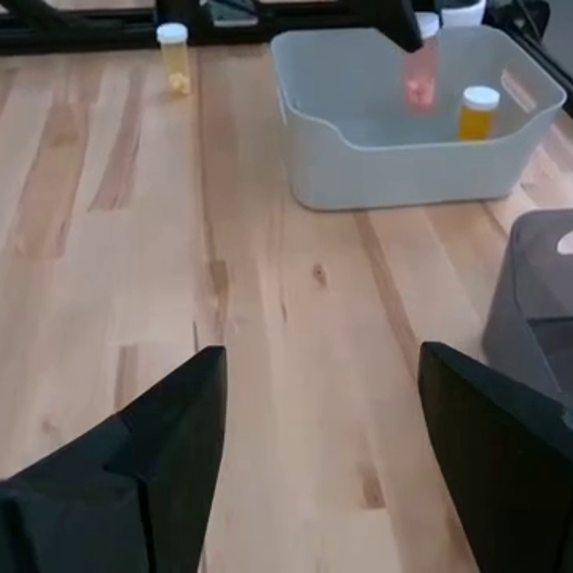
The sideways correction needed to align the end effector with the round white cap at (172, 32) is 11 cm left.
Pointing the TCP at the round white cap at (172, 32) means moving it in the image up.
